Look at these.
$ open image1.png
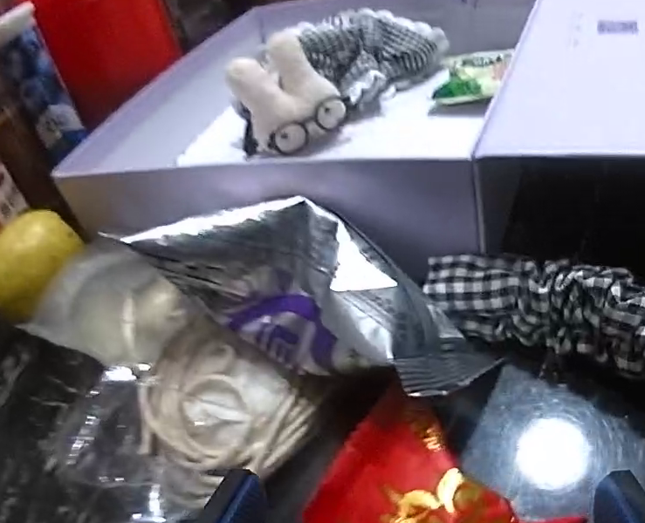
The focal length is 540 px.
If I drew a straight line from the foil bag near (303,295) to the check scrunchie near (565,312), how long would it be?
~0.078 m.
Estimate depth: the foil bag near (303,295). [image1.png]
~0.159 m.
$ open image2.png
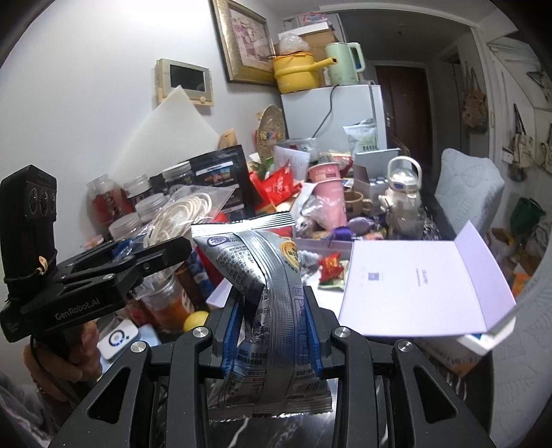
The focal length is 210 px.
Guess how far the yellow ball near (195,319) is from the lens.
~0.317 m.
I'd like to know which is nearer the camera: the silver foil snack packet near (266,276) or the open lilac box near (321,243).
The silver foil snack packet.
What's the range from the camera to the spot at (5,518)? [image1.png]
~0.181 m.
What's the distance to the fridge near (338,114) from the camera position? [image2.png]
~0.867 m.
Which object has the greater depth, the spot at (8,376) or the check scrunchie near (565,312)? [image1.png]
The spot at (8,376).
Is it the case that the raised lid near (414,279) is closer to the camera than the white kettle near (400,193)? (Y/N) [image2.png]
Y.
